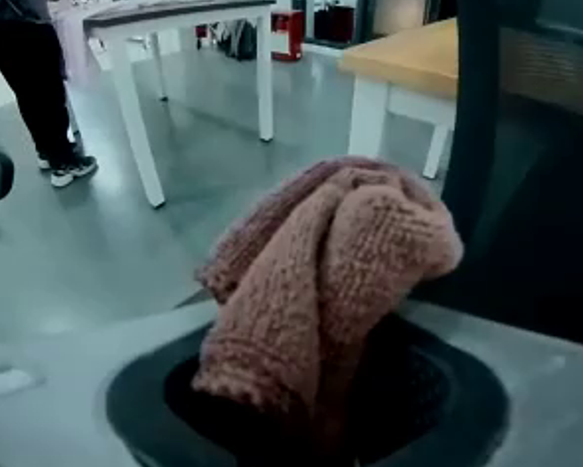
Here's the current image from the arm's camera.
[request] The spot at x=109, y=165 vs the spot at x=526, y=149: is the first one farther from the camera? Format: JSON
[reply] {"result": true}
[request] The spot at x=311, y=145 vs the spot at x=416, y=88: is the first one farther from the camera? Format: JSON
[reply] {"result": true}
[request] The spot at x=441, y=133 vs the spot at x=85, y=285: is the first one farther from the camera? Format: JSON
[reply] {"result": true}
